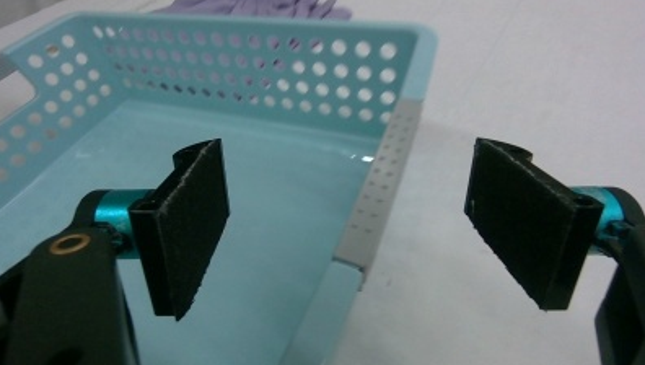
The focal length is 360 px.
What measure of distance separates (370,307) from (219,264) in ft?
0.29

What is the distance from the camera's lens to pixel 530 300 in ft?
0.54

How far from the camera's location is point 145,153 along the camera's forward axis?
279 mm

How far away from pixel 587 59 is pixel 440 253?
0.703 feet

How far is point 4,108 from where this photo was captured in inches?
14.44

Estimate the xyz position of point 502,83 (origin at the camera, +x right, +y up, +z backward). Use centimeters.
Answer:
(13.7, 7.5, -27.0)

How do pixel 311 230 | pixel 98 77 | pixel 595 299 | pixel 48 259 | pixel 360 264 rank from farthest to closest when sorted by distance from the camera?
pixel 98 77, pixel 311 230, pixel 595 299, pixel 360 264, pixel 48 259

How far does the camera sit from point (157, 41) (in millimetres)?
270

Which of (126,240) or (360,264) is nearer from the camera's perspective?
(126,240)

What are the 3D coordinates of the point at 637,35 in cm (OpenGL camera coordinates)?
(25.3, 11.8, -28.5)

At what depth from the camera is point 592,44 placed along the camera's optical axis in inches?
11.26

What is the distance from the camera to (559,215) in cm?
7.5

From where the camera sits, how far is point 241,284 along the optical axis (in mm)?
192

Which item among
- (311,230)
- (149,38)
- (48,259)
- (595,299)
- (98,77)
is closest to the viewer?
(48,259)

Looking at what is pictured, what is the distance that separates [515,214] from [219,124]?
0.25 m

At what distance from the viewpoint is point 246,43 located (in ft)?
0.78

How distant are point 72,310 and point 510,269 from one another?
94 mm

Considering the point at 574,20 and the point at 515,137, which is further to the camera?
the point at 574,20

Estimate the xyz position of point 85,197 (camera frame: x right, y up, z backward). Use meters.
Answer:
(-0.057, -0.004, -0.084)

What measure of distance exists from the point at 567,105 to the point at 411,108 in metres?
0.17

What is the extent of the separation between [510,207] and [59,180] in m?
0.31

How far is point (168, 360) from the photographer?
0.17 m

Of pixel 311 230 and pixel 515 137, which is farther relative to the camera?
pixel 515 137
